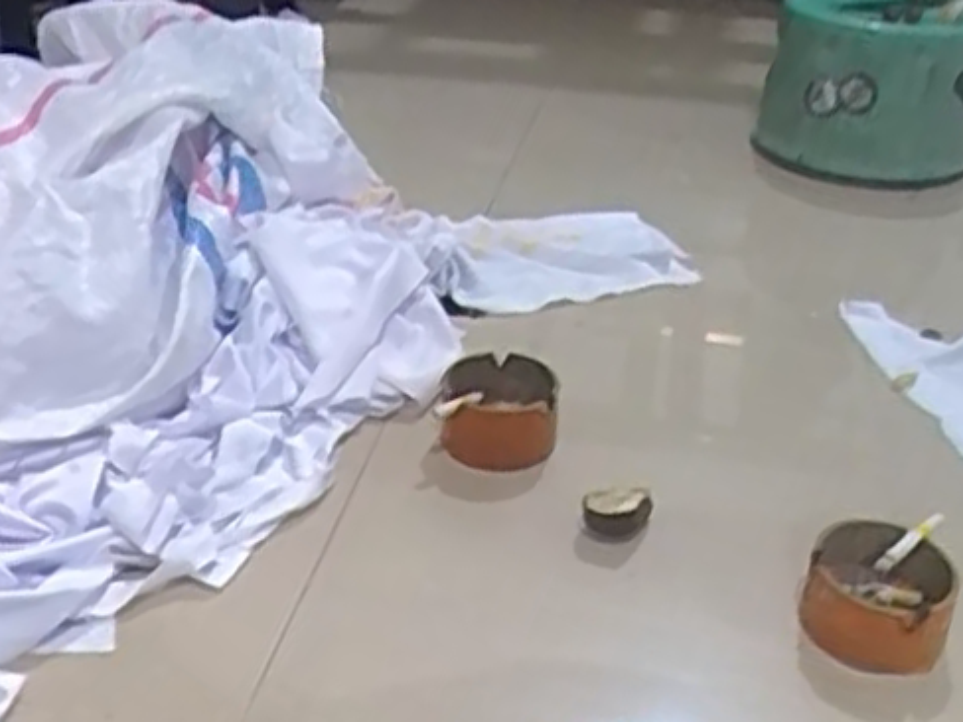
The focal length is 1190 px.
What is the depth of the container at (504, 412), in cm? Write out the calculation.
Edges: (435, 411), (557, 411)
True span ≈ 8.9 cm
Span in the image = 557 − 435 = 122 px
Depth = focal length × true span ÷ span in the image = 1190 × 8.9 ÷ 122 = 86.8 cm
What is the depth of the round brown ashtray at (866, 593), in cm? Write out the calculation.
Edges: (799, 596), (957, 596)
True span ≈ 9.4 cm
Span in the image = 957 − 799 = 158 px
Depth = focal length × true span ÷ span in the image = 1190 × 9.4 ÷ 158 = 70.8 cm
